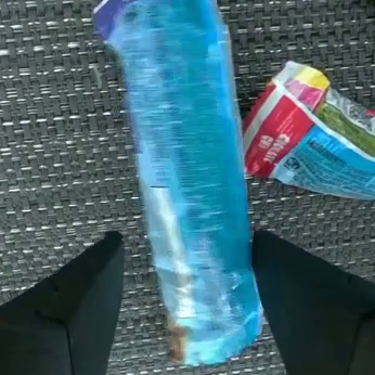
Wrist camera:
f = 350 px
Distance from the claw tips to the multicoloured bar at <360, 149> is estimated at 5 centimetres.
